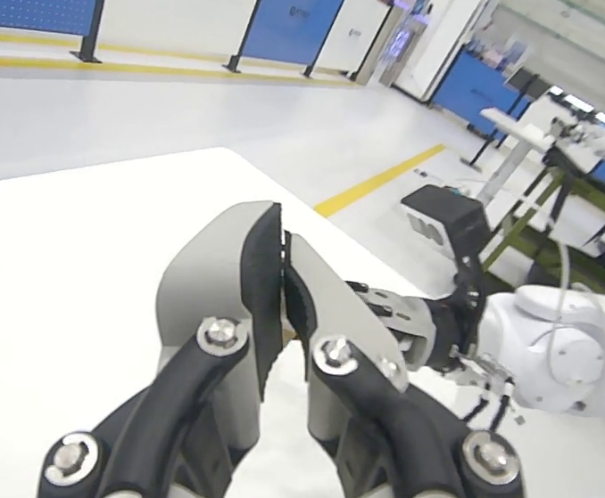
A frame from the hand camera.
Comparing the spot at (378, 244) with the spot at (474, 322), the nearer to the camera is the spot at (474, 322).
Of the two, the spot at (109, 286) and the spot at (54, 399), the one nearest the camera is the spot at (54, 399).
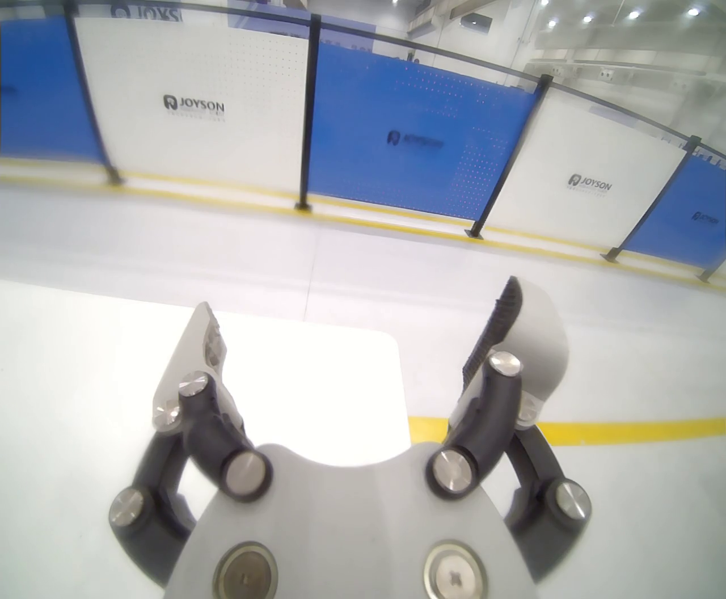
Comparing the spot at (144, 192) with the spot at (342, 355), the nearer to the camera is the spot at (342, 355).
Of the two, the spot at (64, 449) and the spot at (330, 221), the one nearest the camera is the spot at (64, 449).
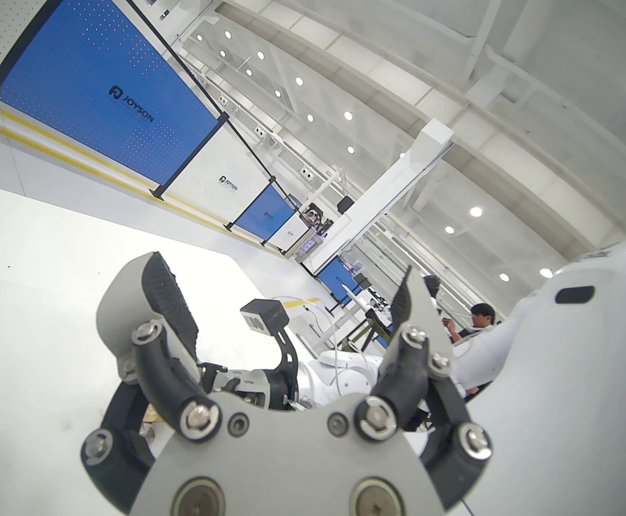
Comparing the spot at (215, 327) with the spot at (257, 79), the nearer to the camera is the spot at (215, 327).
Of the two, the spot at (56, 155) and the spot at (183, 260), the one nearest the camera is the spot at (183, 260).
